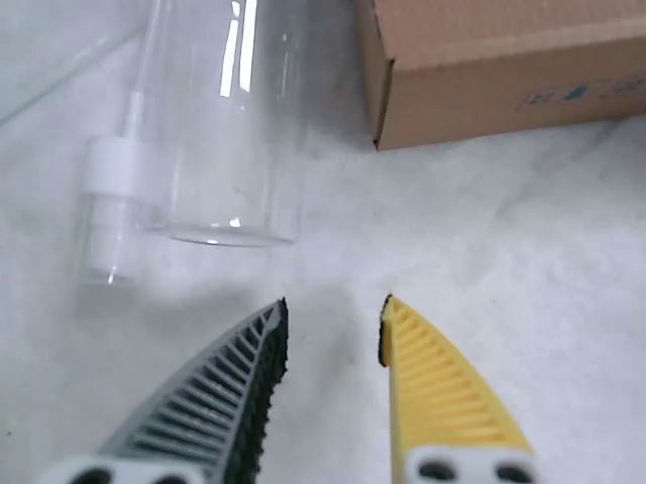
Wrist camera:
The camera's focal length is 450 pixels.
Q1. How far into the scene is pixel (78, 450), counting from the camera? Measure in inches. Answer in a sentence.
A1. The distance between the lens and pixel (78, 450) is 7.1 inches.

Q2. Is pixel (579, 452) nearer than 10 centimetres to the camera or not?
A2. no

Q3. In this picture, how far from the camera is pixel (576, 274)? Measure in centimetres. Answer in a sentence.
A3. The range from the camera to pixel (576, 274) is 17.4 centimetres.

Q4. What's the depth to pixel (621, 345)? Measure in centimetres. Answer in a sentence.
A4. Along the camera's viewing axis, pixel (621, 345) is 16.9 centimetres out.

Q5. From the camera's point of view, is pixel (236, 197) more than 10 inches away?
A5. no

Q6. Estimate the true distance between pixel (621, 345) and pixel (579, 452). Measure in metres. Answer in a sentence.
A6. The Euclidean distance from pixel (621, 345) to pixel (579, 452) measures 0.042 metres.

